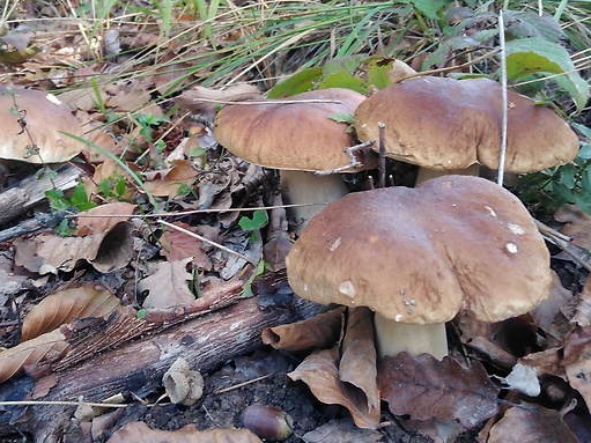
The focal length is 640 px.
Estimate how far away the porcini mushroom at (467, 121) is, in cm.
37.7
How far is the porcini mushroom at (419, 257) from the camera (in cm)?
30.1
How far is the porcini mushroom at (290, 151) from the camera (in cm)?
40.6
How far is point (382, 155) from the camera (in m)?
0.374
